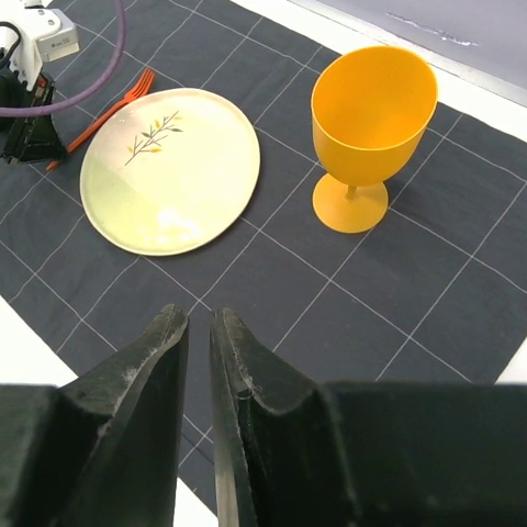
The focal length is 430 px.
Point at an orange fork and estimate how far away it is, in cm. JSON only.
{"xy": [143, 87], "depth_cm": 53.9}
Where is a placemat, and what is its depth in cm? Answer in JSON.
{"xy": [433, 295], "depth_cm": 39.7}
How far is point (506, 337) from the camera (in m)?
0.373
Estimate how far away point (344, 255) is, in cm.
42.6
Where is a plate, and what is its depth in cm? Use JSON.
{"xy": [169, 172], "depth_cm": 49.1}
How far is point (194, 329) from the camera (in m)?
0.435
